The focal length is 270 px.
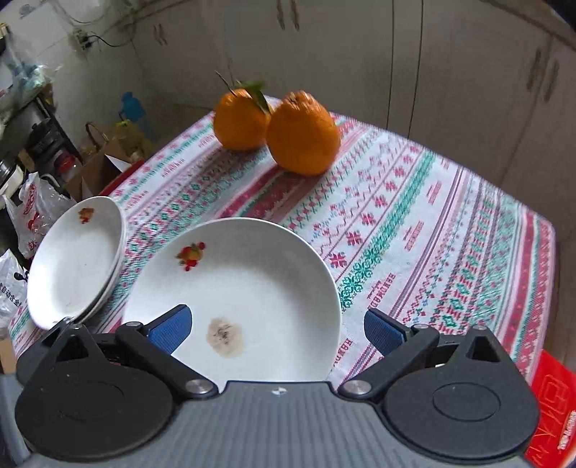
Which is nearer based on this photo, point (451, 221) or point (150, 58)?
point (451, 221)

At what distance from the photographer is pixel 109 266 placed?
0.273 metres

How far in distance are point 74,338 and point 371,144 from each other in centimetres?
34.7

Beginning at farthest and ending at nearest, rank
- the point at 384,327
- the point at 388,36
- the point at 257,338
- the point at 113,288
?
1. the point at 388,36
2. the point at 113,288
3. the point at 257,338
4. the point at 384,327

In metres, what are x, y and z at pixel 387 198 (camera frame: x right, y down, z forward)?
(0.115, -0.052, 0.268)

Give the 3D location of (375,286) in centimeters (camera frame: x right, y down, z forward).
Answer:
(8.2, 3.3, 21.9)

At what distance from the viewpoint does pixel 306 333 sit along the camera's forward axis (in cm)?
19.6

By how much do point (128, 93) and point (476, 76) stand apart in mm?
1705

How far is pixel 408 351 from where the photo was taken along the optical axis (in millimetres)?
73

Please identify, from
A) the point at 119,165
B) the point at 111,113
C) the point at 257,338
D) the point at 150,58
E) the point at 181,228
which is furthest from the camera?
the point at 111,113

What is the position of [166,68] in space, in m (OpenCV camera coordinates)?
(-0.666, -1.060, 1.218)

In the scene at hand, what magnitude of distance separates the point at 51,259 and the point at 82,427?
364mm

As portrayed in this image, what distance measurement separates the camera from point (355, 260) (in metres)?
0.235

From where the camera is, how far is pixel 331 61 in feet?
2.448

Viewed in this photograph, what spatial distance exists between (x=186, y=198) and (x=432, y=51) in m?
0.768

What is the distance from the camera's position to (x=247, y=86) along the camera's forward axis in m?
0.257

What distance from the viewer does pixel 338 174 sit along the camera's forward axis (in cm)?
29.2

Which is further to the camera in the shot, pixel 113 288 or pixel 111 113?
pixel 111 113

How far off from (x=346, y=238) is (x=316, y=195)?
2.43 inches

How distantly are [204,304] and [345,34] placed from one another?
873 mm

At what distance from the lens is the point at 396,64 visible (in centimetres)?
62.4

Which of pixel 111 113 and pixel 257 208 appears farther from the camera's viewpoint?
pixel 111 113

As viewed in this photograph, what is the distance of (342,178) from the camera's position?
0.288m
